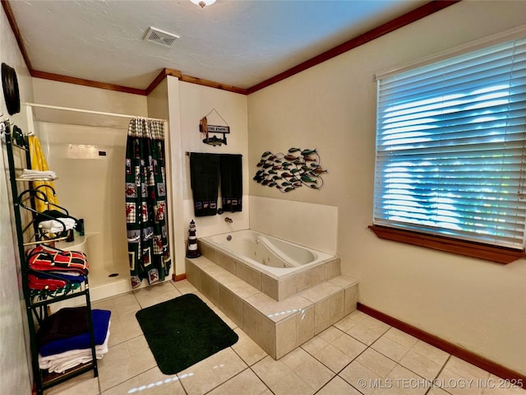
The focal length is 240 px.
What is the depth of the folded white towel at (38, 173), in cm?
148.4
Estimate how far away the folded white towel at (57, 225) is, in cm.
148.8
